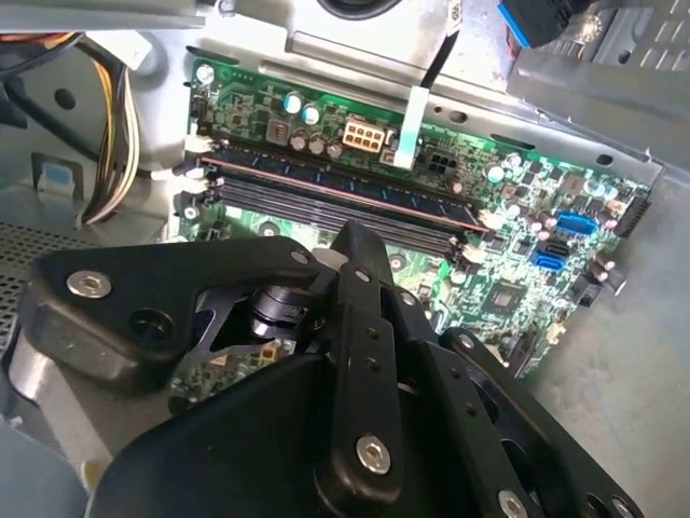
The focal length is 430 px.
- How far into the scene is the spot at column 633, row 126, counting from the camera?
- The estimated depth of the spot at column 633, row 126 from the camera is 0.120m.
- Straight-line distance, the ram at column 345, row 193 to the spot at column 446, row 239?
- The distance of the ram at column 345, row 193 from the spot at column 446, row 239 is about 0.070m.
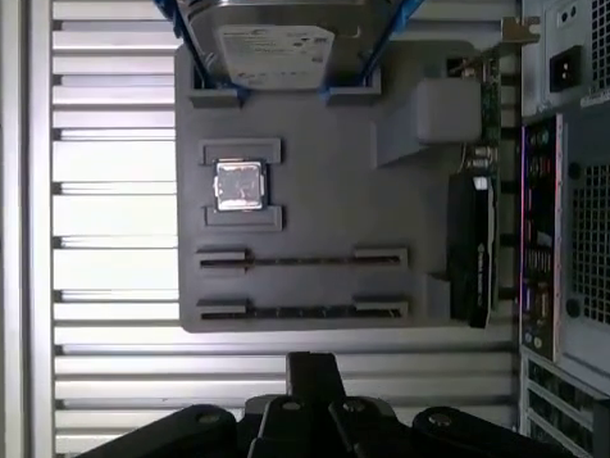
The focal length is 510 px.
- How far into the scene is the slatted worktop at column 110, row 155, counting from the camera?
- The estimated depth of the slatted worktop at column 110, row 155 from the camera is 0.358m.
- Straight-line distance, the computer case at column 609, row 155 to the slatted worktop at column 110, row 155?
- The distance of the computer case at column 609, row 155 from the slatted worktop at column 110, row 155 is about 0.314m.
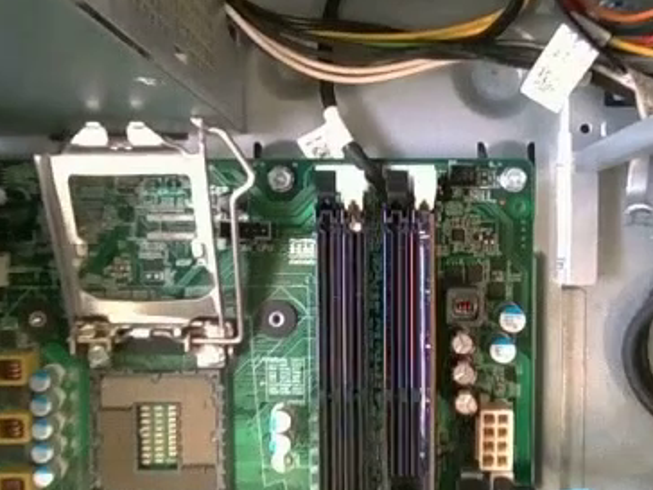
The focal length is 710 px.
- How far into the scene is the spot at column 440, row 332, counting from the camera?
- The estimated depth of the spot at column 440, row 332 from the camera is 0.210m.
- Straight-line distance, the spot at column 492, row 471 to the spot at column 641, row 420?
- The distance of the spot at column 492, row 471 from the spot at column 641, row 420 is about 0.061m.
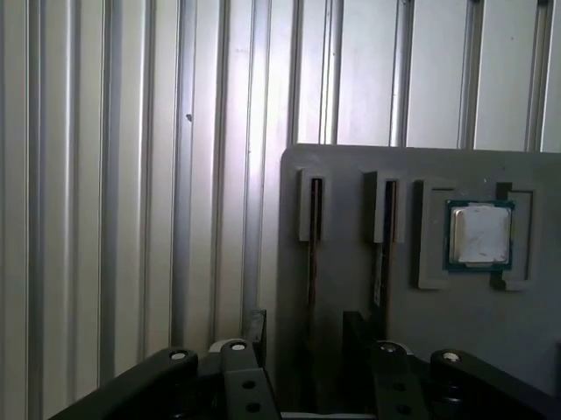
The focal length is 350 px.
- How far into the scene is the grey slotted tray at column 351, row 165, counting from the camera?
- The estimated depth of the grey slotted tray at column 351, row 165 from the camera is 0.183m.
- Straight-line distance, the grey slotted tray at column 351, row 165 to the spot at column 412, row 338?
- The distance of the grey slotted tray at column 351, row 165 from the spot at column 412, row 338 is about 0.101m.
